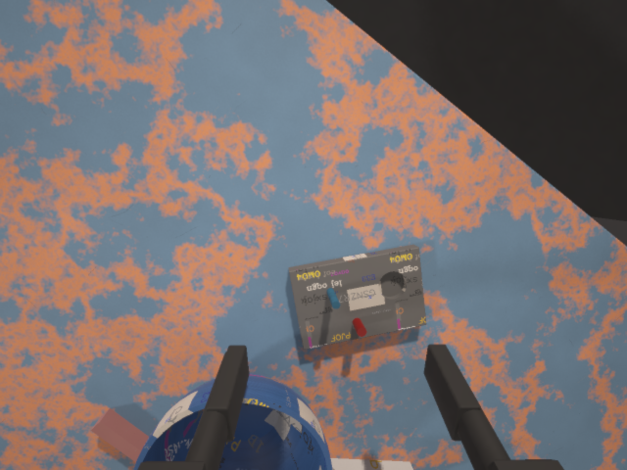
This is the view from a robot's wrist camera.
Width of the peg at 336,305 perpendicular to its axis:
0.004m
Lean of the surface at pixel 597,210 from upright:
0°
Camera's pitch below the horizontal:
78°
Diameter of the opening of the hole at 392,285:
0.017m
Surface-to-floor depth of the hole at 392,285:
0.004m
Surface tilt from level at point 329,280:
0°
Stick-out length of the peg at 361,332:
0.013m
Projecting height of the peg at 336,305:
0.020m
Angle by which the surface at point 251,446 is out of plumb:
49°
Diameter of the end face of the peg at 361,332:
0.006m
